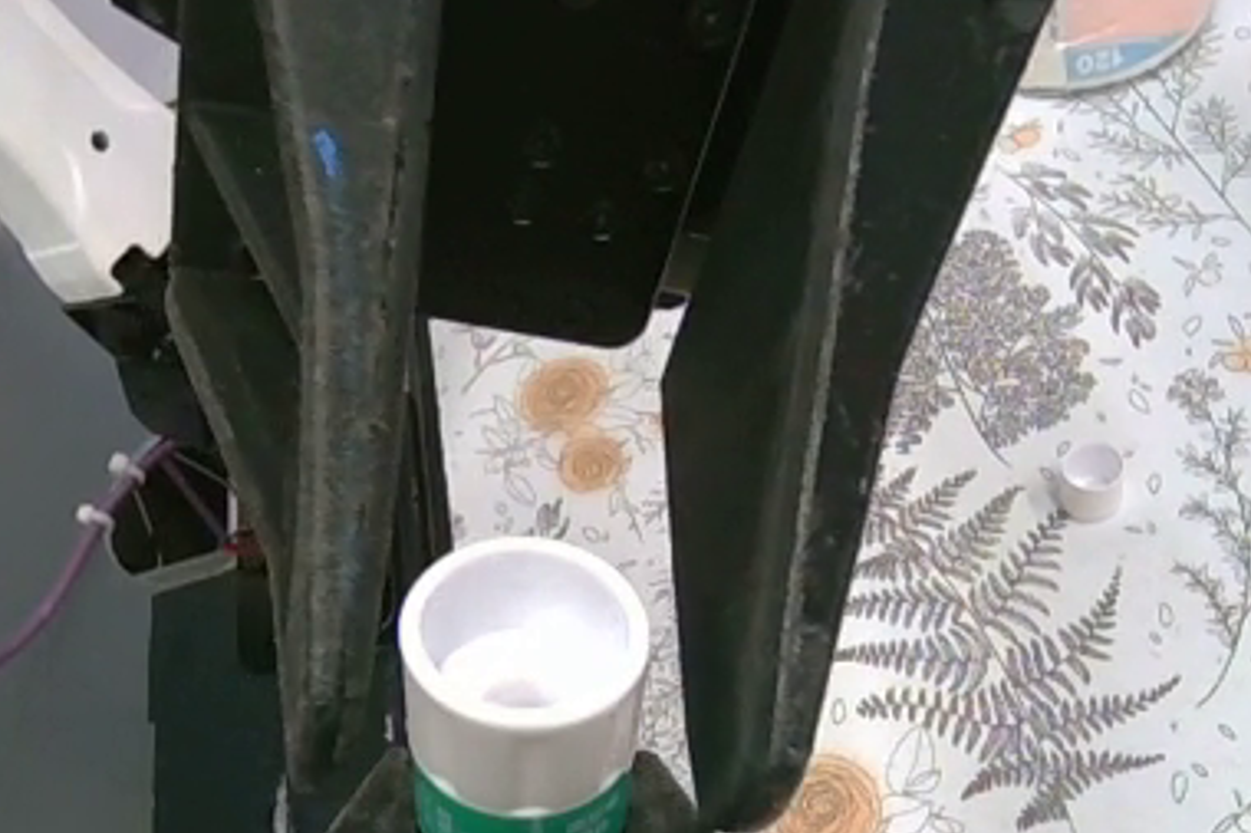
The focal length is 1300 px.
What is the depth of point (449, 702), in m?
0.096
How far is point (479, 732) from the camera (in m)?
0.096
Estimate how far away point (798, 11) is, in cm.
12.6
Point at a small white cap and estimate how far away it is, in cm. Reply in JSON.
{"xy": [1091, 472], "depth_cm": 43.8}
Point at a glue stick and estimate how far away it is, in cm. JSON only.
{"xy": [521, 630], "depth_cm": 10.4}
